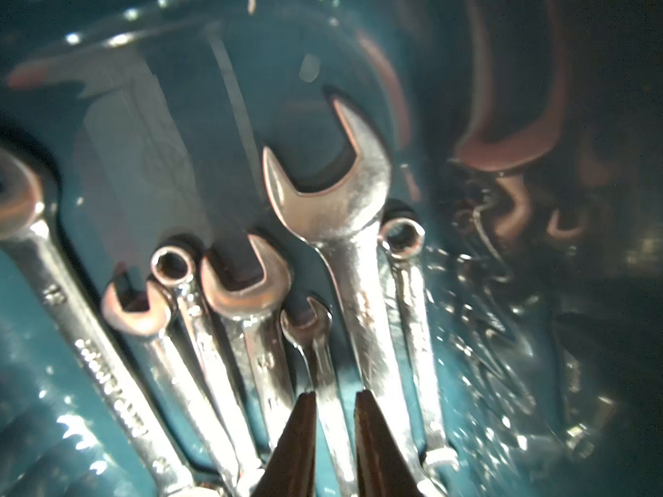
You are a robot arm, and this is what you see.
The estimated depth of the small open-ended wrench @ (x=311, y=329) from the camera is 9.5 centimeters.
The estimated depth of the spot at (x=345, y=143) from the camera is 7.5 centimeters.
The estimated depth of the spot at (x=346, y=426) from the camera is 11.3 centimeters.
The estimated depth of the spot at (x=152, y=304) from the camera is 8.7 centimeters.
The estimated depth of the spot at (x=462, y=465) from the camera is 12.3 centimeters.
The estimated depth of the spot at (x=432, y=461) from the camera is 11.7 centimeters.
